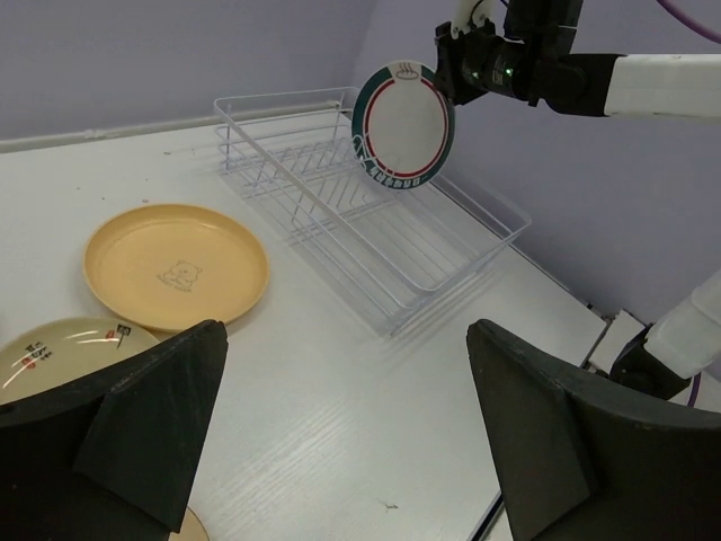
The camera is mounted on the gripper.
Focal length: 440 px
The axial distance from the jaws to the plate seen at (171, 267) is 25 cm.
